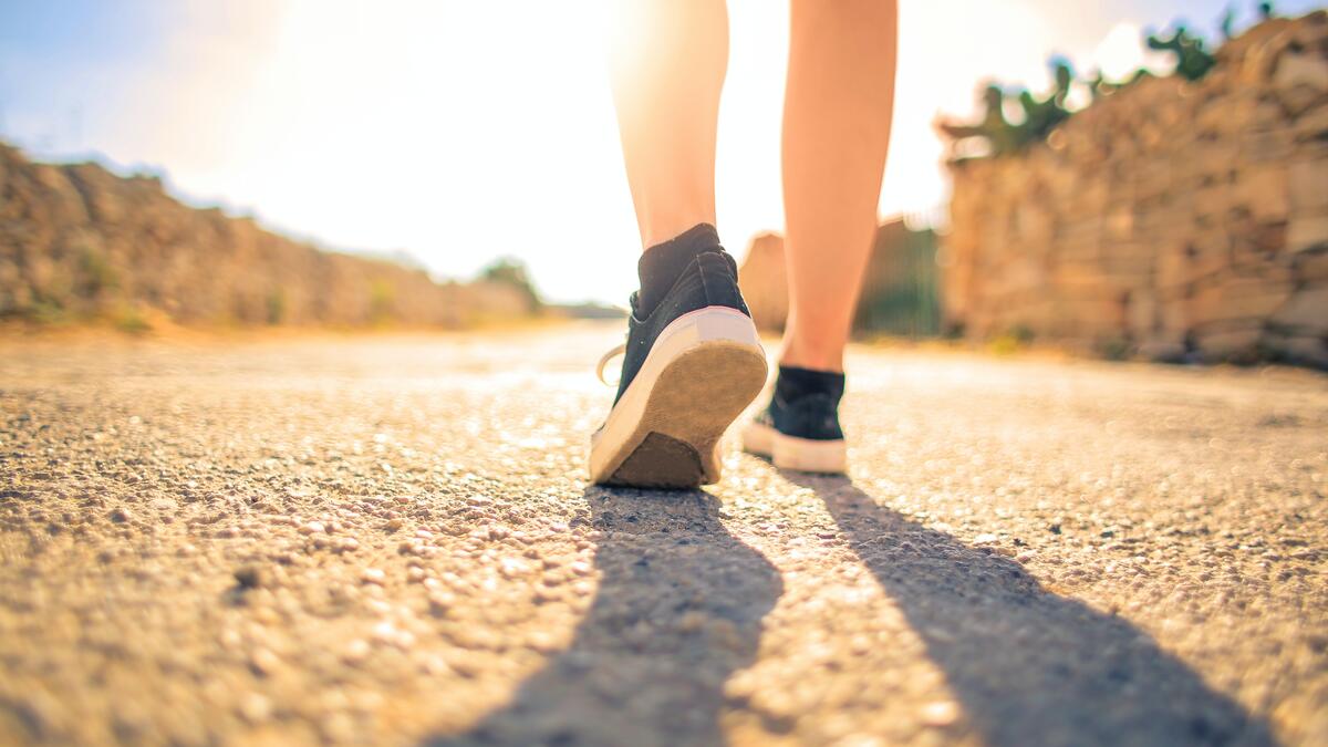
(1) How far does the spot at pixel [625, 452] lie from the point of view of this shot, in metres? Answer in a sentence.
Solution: Measured from the camera, the spot at pixel [625, 452] is 0.518m away.
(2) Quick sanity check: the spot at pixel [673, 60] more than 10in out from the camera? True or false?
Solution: true
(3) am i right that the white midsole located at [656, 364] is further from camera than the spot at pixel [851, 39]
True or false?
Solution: false
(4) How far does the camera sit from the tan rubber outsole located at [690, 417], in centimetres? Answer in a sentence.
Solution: The camera is separated from the tan rubber outsole located at [690, 417] by 50.0cm.
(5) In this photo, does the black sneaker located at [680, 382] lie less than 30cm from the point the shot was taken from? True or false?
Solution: false
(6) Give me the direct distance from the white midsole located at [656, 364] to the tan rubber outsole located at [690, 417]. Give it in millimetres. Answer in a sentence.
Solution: A straight line from the white midsole located at [656, 364] to the tan rubber outsole located at [690, 417] would be 42mm long.
